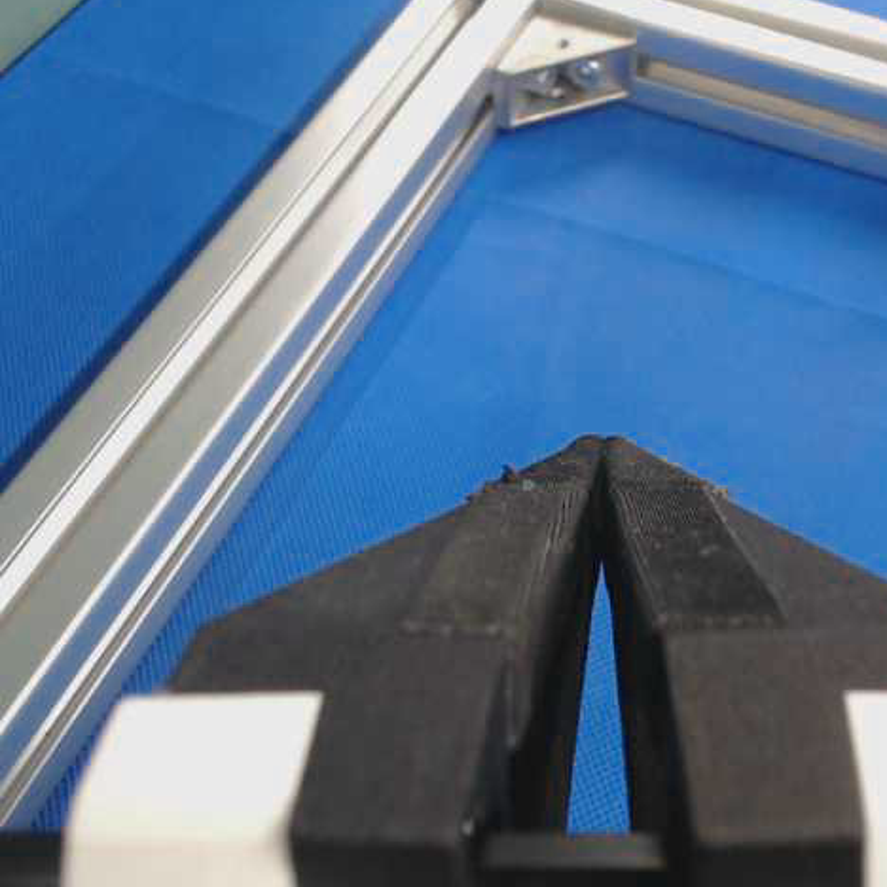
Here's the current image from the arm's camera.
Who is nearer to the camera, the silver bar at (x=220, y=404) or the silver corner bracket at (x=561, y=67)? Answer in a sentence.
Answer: Between the silver bar at (x=220, y=404) and the silver corner bracket at (x=561, y=67), the one that comes first in depth is the silver bar.
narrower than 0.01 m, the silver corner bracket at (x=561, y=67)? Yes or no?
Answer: No.
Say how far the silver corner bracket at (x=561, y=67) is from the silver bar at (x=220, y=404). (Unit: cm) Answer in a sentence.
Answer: The silver corner bracket at (x=561, y=67) and the silver bar at (x=220, y=404) are 14 cm apart.
